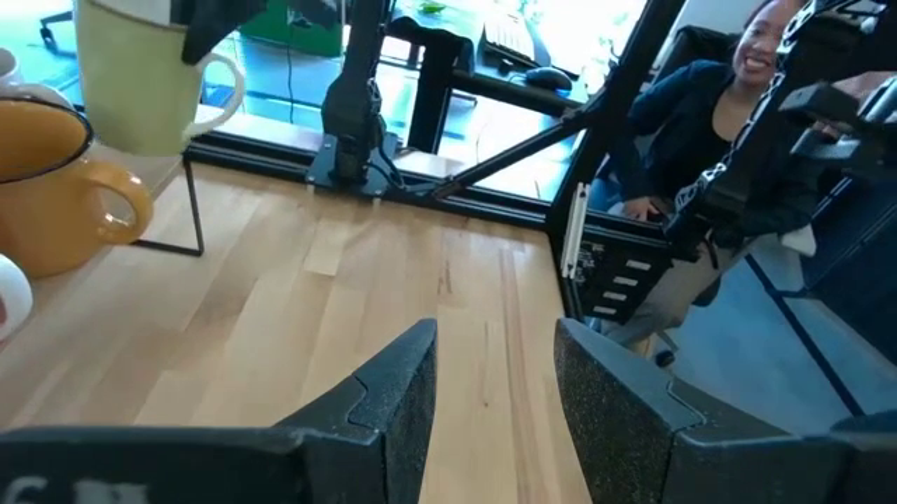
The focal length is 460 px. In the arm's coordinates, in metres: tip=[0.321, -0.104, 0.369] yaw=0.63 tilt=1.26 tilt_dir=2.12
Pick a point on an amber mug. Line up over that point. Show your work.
Amber mug: pixel (58, 224)
Going straight down, the gripper lands: below the image
Error right in the image ≈ -0.263 m
Error up in the image ≈ 0.196 m
Image right, in the arm's axes = (cos(yaw), sin(yaw)) = (cos(0.63), sin(0.63)) = (0.808, 0.589)
Image up, in the arm's axes = (-sin(yaw), cos(yaw)) = (-0.589, 0.808)
Move = error right × image right + error up × image up = -0.263 × (0.808, 0.589) + 0.196 × (-0.589, 0.808) = (-0.328, 0.003) m
Target = tip + move = (0.321, -0.104) + (-0.328, 0.003) = (-0.007, -0.101) m
Distance to move = √((-0.328)² + 0.003²) = 0.328 m
Lined up to begin with (within 0.02 m)? 0.328 ≥ 0.02, so no
